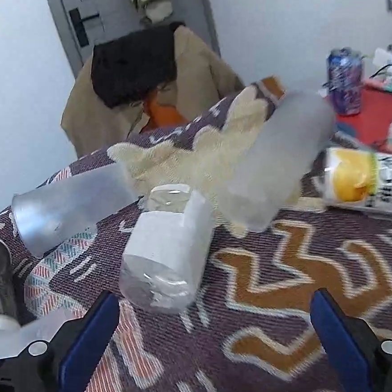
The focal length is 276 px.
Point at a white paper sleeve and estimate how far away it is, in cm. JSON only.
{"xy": [166, 252], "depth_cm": 20.3}
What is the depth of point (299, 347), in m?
0.189
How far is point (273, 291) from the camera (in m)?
0.228
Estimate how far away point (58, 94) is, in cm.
123.5
